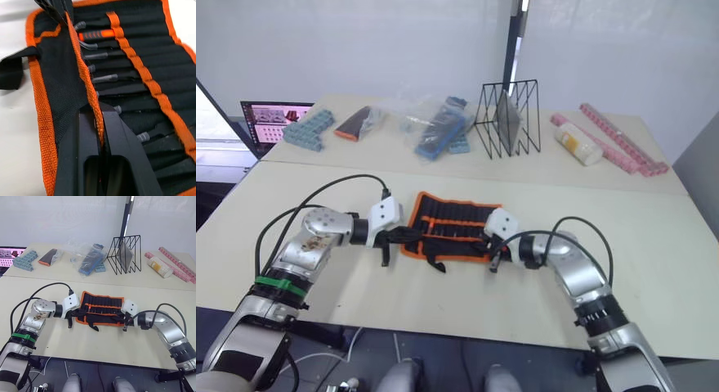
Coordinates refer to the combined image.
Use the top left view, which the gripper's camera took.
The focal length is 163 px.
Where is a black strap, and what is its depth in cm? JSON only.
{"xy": [9, 73], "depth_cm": 14.2}
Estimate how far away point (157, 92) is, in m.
0.143
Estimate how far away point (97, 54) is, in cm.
16.0
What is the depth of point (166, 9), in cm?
20.5
